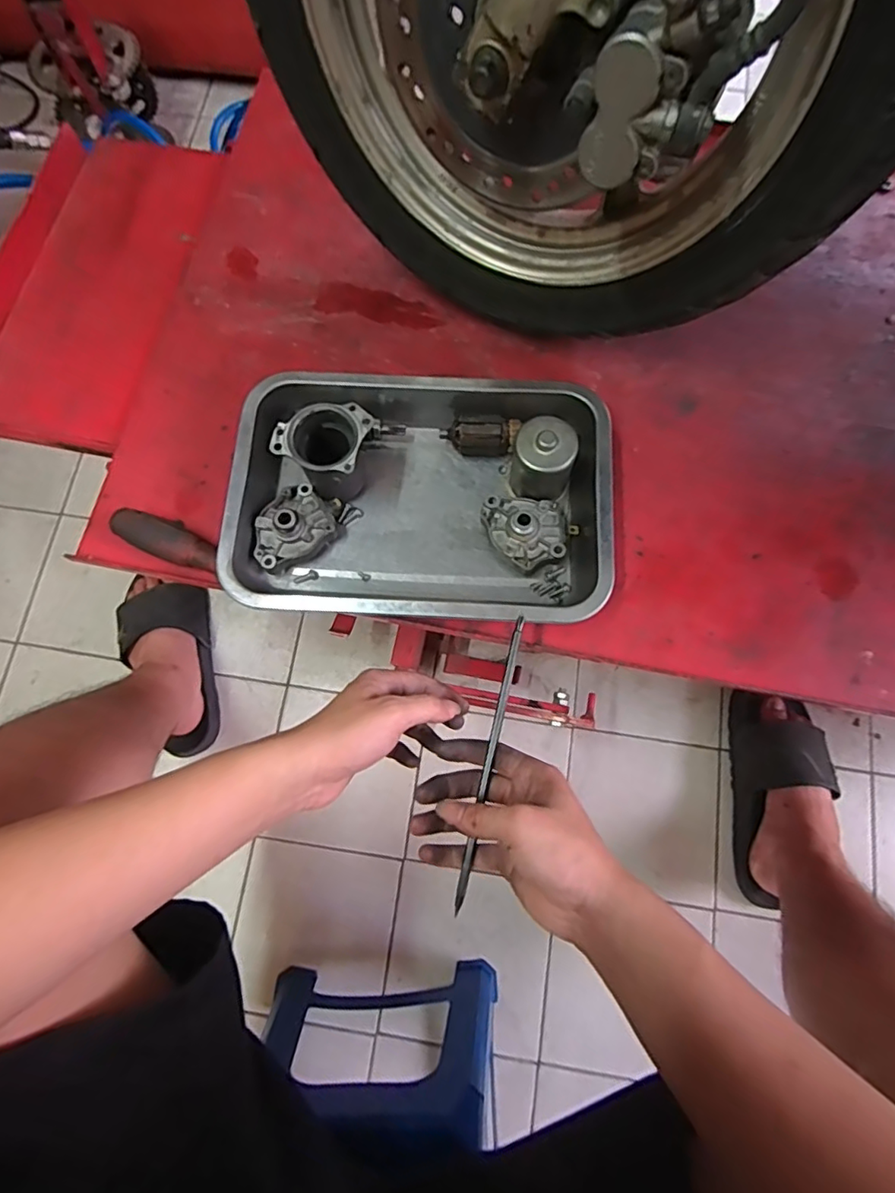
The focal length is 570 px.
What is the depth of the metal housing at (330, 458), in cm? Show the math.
Endpoints: (274, 429), (377, 429)
Actual size ≈ 8.7 cm
Size in pixels = 377 − 274 = 103 px
Distance from the camera = focal length × actual size / size in pixels = 570 × 8.7 / 103 = 48.1 cm
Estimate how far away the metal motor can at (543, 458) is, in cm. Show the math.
Endpoints: (543, 416), (543, 499)
Actual size ≈ 7.0 cm
Size in pixels = 499 − 416 = 83 px
Distance from the camera = focal length × actual size / size in pixels = 570 × 7.0 / 83 = 48.1 cm
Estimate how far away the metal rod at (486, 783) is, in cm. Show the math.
Endpoints: (520, 615), (455, 916)
Actual size ≈ 22.3 cm
Size in pixels = √((520 − 455)² + (916 − 615)²) = 308 px
Distance from the camera = focal length × actual size / size in pixels = 570 × 22.3 / 308 = 41.3 cm
